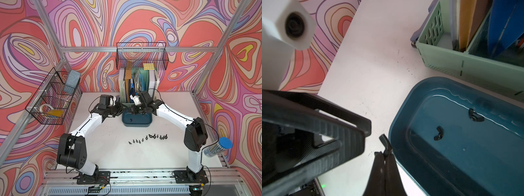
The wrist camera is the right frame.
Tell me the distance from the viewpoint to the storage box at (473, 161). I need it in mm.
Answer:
204 millimetres
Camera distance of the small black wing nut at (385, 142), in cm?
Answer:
10.8 centimetres
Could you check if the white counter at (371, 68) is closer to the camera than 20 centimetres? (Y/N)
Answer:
N
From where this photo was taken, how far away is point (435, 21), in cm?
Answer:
22.3 centimetres
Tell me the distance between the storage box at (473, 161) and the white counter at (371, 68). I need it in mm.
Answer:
338 millimetres
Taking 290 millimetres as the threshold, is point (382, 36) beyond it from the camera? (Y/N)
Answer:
Y
